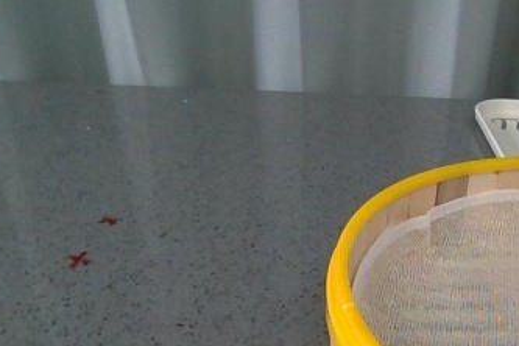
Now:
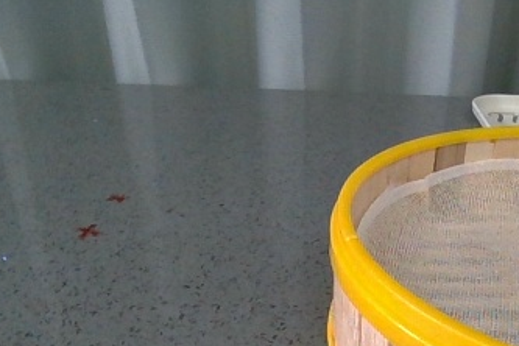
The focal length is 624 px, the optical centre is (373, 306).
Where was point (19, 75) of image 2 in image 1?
[9, 75]
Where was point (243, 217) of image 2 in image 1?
[239, 242]
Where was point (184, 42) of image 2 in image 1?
[179, 42]
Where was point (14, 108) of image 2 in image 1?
[5, 113]
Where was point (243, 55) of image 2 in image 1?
[240, 55]
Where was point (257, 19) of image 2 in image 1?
[255, 19]
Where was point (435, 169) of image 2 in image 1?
[437, 203]
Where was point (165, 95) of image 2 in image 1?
[160, 98]
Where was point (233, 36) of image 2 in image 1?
[229, 36]
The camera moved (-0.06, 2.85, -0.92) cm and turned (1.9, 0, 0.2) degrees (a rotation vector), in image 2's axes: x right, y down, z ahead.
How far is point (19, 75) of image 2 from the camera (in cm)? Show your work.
Same point in image 1: (9, 75)
Lens distortion: small
Corrected for the turn = (9, 75) rotated by (-1.9, 0, -0.2) degrees = (12, 100)
Disparity in y = 100 - 75 = 25 px
Pixels from centre = 100 - 306 = -206 px
Depth = (focal length × move down - pixels from centre × move ahead) / disparity = (624 × 2.85 - (-206) × (-0.92)) / 25 = (1778.4 - 189.52) / 25 = 1588.88 / 25 = 63.6 cm
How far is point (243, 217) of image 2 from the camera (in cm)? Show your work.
Same point in image 1: (239, 242)
Lens distortion: small
Corrected for the turn = (239, 242) rotated by (-1.9, 0, -0.2) degrees = (239, 263)
Disparity in y = 263 - 217 = 46 px
Pixels from centre = 263 - 306 = -43 px
Depth = (focal length × move down - pixels from centre × move ahead) / disparity = (624 × 2.85 - (-43) × (-0.92)) / 46 = (1778.4 - 39.56) / 46 = 1738.84 / 46 = 37.8 cm
